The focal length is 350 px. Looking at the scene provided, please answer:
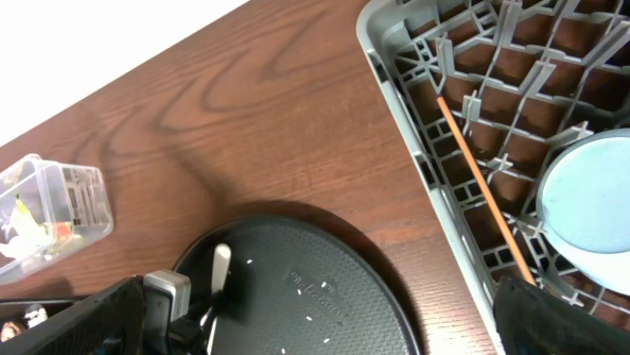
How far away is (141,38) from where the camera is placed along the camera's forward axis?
0.479 m

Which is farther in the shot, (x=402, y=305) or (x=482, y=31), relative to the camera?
(x=402, y=305)

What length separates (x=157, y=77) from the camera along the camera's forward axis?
0.517 metres

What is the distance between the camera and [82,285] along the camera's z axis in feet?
1.861

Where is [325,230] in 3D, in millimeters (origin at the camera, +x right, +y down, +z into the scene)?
(12, 61, 401)

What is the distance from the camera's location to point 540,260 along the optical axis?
30.3 cm

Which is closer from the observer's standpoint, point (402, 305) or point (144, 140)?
point (402, 305)

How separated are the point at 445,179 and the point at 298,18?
26.3 centimetres

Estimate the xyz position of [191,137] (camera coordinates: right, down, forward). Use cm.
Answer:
(-17.4, -5.6, 48.6)

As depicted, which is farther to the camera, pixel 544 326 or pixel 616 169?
pixel 616 169

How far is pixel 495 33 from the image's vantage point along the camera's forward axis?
12.27 inches

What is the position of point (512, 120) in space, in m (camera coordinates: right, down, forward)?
(0.188, -0.054, 0.322)

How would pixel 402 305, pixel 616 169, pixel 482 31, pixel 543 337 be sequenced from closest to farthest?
1. pixel 543 337
2. pixel 616 169
3. pixel 482 31
4. pixel 402 305

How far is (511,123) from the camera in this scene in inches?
12.50

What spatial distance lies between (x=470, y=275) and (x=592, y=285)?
0.128m

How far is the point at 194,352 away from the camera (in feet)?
1.138

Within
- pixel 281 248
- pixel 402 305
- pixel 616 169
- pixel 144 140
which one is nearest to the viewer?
pixel 616 169

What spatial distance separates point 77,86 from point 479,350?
0.666m

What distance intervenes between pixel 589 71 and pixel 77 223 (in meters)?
0.624

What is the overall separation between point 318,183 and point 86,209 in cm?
35.6

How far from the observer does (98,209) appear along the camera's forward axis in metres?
0.524

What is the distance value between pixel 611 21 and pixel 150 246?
0.589 meters

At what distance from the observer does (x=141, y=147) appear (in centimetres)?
52.4
